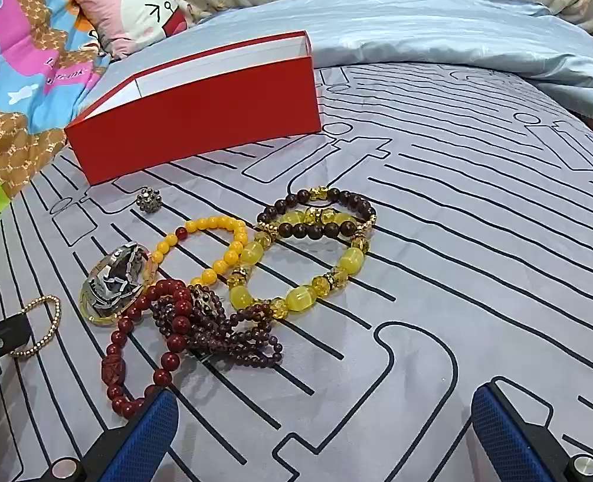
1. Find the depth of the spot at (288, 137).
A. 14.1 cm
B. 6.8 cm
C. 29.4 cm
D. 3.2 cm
C. 29.4 cm
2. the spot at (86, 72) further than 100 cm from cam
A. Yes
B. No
B. No
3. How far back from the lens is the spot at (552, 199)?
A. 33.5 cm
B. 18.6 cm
B. 18.6 cm
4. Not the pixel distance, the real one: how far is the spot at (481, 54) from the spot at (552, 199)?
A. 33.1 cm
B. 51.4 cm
A. 33.1 cm
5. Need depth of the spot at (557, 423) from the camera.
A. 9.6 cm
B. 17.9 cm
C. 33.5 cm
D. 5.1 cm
A. 9.6 cm
